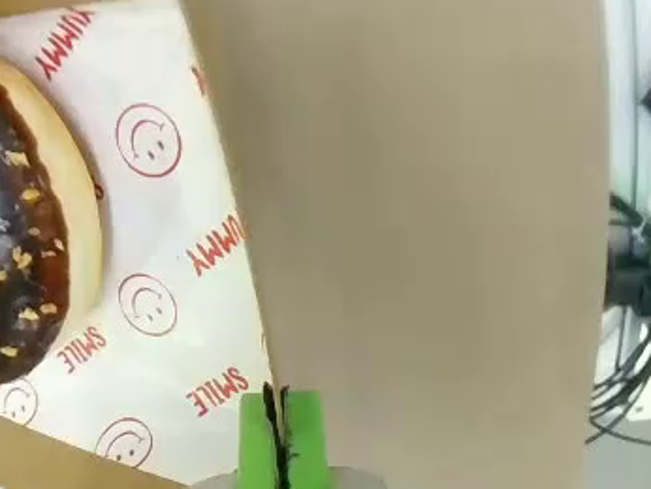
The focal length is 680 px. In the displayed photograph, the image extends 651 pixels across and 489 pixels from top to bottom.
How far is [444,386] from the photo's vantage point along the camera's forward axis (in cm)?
48.2

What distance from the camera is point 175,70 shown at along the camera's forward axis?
14.8 centimetres

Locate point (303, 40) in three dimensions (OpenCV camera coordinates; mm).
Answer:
(-10, -116, 377)

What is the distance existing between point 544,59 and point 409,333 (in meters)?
0.20

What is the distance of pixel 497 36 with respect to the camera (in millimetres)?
381

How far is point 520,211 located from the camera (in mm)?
427

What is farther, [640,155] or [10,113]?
[640,155]

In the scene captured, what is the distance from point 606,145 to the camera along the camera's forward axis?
16.21 inches

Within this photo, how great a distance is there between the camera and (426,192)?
42.0 cm

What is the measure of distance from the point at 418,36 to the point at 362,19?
34 millimetres

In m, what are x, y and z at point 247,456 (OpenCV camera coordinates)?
(-0.015, 0.043, 0.134)

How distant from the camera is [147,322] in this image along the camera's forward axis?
0.576ft

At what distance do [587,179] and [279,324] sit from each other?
22.5 cm

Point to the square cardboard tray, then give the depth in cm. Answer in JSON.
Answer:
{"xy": [175, 177], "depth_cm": 15.8}

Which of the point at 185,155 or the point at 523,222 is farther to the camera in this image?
the point at 523,222

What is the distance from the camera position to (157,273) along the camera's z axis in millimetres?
169

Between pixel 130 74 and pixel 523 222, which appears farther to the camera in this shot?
pixel 523 222

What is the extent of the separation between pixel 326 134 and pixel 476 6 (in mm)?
117
